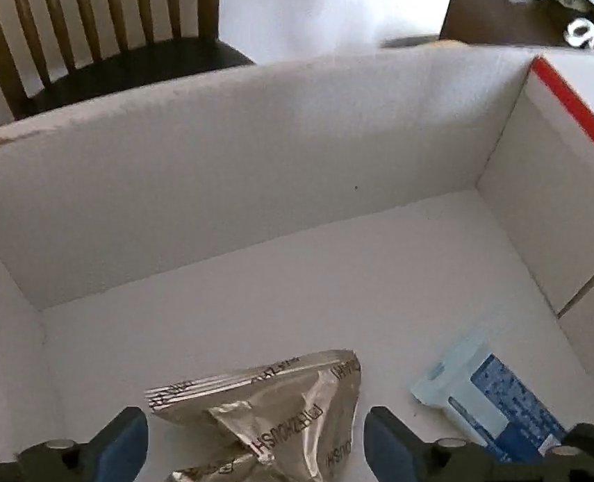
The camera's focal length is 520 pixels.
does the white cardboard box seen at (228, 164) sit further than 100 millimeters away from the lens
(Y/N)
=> Y
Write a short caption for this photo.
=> Two packets in a white box
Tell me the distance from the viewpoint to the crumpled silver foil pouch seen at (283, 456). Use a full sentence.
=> The scene depth at the crumpled silver foil pouch seen at (283, 456) is 172 millimeters.
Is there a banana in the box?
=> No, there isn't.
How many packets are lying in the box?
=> There are two packets in the box.
